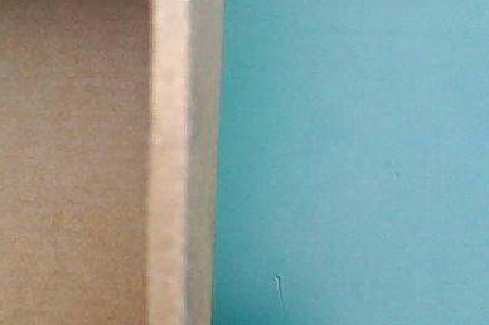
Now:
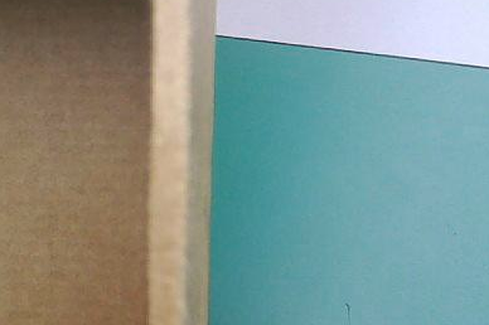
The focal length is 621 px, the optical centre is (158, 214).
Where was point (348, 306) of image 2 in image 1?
[275, 276]
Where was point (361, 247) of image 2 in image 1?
[285, 201]
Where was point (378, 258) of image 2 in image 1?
[307, 213]
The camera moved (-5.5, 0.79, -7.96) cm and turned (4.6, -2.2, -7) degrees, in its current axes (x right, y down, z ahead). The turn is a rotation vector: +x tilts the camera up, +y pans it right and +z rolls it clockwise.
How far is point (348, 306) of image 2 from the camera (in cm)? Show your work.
Same point in image 1: (275, 276)
Lens distortion: small
With the camera's turn undone = (275, 276) rotated by (-4.6, 2.2, 7) degrees = (290, 343)
Shift in x = 290 - 348 = -58 px
Pixels from centre = 290 - 158 = 132 px
Depth = (focal length · move right - pixels from centre · move ahead) / shift = (621 · (-5.5) - 132 · (-7.96)) / (-58) = (-3415.5 - (-1050.72)) / (-58) = -2364.78 / (-58) = 40.8 cm
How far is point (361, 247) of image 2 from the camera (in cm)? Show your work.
Same point in image 1: (285, 201)
Lens distortion: small
With the camera's turn undone = (285, 201) rotated by (-4.6, 2.2, 7) degrees = (308, 268)
Shift in x = 308 - 361 = -53 px
Pixels from centre = 308 - 158 = 150 px
Depth = (focal length · move right - pixels from centre · move ahead) / shift = (621 · (-5.5) - 150 · (-7.96)) / (-53) = (-3415.5 - (-1194)) / (-53) = -2221.5 / (-53) = 41.9 cm
